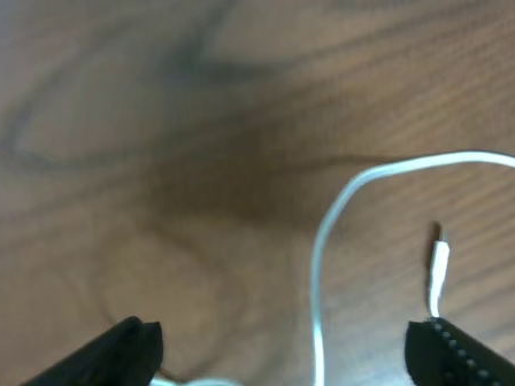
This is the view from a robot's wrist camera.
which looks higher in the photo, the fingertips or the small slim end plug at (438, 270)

the small slim end plug at (438, 270)

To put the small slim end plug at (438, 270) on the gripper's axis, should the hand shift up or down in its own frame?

down

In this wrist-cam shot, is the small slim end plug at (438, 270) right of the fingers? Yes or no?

yes

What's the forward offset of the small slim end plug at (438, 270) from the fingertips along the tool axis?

0.085 m

